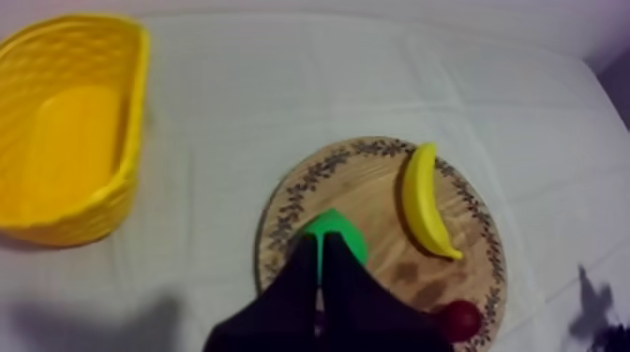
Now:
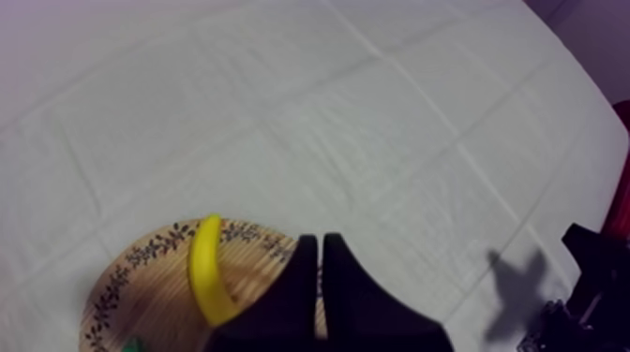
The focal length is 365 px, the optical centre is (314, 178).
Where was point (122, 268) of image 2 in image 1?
[345, 150]
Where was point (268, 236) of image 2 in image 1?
[459, 179]
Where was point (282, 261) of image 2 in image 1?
[464, 200]
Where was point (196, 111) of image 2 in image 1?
[414, 80]
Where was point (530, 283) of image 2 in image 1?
[601, 305]
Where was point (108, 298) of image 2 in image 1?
[323, 167]
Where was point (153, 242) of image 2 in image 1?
[377, 143]
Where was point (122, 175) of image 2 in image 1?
[354, 92]
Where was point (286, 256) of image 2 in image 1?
[468, 197]
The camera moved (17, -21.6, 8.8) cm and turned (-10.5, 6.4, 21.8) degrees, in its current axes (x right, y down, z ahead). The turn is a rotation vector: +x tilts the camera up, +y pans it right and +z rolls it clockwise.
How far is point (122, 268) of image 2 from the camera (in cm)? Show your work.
In image 1: (345, 150)
Lens distortion: too large to triangulate
Depth by eye ≈ 35.1 cm
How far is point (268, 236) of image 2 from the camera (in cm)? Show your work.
In image 1: (459, 179)
Lens distortion: too large to triangulate
Depth by eye ≈ 40.2 cm
